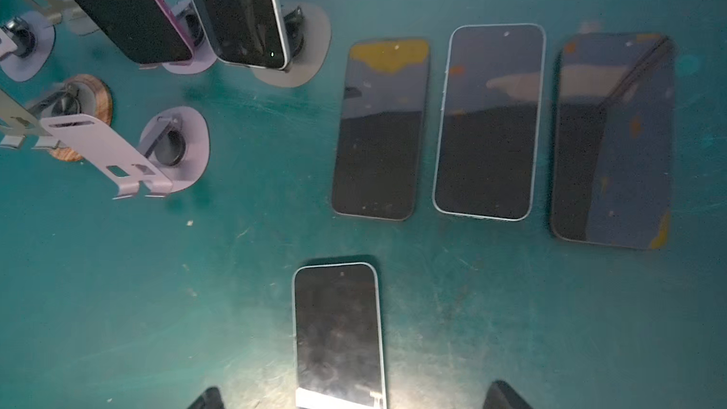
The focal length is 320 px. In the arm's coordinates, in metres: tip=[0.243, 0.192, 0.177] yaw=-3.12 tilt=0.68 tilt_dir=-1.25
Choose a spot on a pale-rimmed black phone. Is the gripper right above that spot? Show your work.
Pale-rimmed black phone: at (341, 370)
Spot straight below the gripper: (394, 325)
Gap right in the image ≈ -0.043 m
Gap up in the image ≈ -0.033 m
Image right, in the arm's axes = (cos(yaw), sin(yaw)) = (cos(-3.12), sin(-3.12)) = (-1.000, -0.022)
Image up, in the arm's axes = (-sin(yaw), cos(yaw)) = (0.022, -1.000)
Move = gap right * image right + gap up * image up = -0.043 * (-1.000, -0.022) + (-0.033) * (0.022, -1.000) = (0.042, 0.034) m
Goal = tip + move = (0.243, 0.192) + (0.042, 0.034) = (0.285, 0.226) m
Distance to move = sqrt(0.042^2 + 0.034^2) = 0.054 m
Lined up (within 0.02 m)? 0.054 >= 0.02, so no
